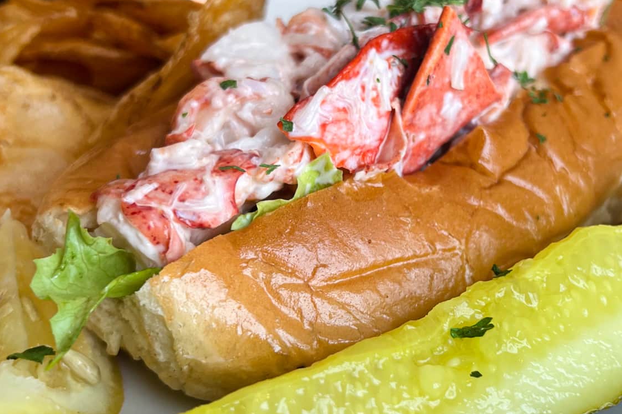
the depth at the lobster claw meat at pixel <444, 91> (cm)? 25.5 centimetres.
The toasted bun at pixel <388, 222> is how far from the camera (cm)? 24.6 centimetres.
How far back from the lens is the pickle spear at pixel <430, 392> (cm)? 21.1 centimetres.
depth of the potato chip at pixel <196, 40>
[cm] 27.0 centimetres.
